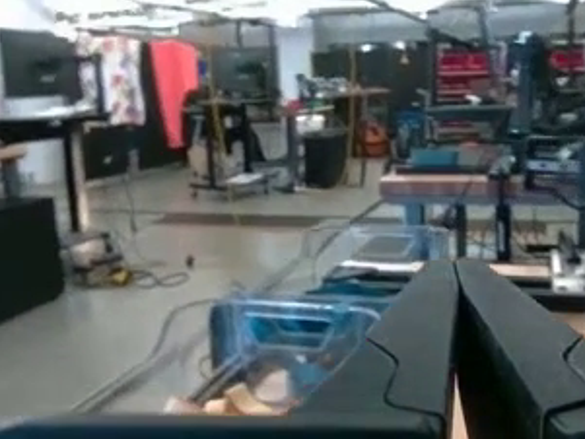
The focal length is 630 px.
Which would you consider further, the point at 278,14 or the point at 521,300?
the point at 278,14

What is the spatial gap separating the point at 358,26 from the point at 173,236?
8.099 feet

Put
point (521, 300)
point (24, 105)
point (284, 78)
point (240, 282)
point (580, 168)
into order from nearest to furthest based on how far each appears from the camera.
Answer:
point (521, 300), point (580, 168), point (240, 282), point (24, 105), point (284, 78)

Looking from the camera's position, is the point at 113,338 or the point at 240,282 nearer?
the point at 113,338

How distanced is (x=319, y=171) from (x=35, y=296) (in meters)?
2.99

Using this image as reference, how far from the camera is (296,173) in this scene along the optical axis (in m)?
6.13

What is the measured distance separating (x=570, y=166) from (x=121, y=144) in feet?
18.61

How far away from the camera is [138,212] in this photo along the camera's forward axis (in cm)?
576.8

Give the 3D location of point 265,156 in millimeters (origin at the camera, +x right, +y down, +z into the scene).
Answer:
(-240, -617, 6202)

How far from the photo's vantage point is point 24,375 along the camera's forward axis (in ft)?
9.60

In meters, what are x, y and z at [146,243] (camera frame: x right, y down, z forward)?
(-1.060, 0.172, 4.980)

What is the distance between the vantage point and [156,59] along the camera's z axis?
5.81 meters

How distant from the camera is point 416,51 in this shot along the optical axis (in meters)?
5.59

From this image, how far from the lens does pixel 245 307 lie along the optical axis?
527 millimetres

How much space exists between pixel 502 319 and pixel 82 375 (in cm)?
299.4

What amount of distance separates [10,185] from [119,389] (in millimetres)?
1890

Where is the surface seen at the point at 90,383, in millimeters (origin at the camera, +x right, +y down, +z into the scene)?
(-807, 666, 2793)

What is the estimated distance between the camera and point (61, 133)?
4.66m

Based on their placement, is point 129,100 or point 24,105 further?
point 129,100

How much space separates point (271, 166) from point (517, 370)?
20.190ft

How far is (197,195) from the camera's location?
251.01 inches

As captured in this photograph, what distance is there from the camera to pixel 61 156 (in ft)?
16.50

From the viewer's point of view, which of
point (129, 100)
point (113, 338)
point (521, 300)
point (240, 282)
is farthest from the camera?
point (129, 100)
